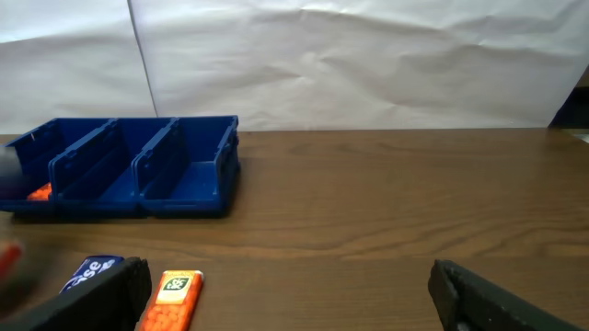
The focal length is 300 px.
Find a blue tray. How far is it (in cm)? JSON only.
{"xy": [185, 170], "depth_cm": 47.7}
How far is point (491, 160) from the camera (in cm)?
49.9
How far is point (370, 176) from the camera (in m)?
0.460
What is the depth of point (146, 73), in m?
0.554
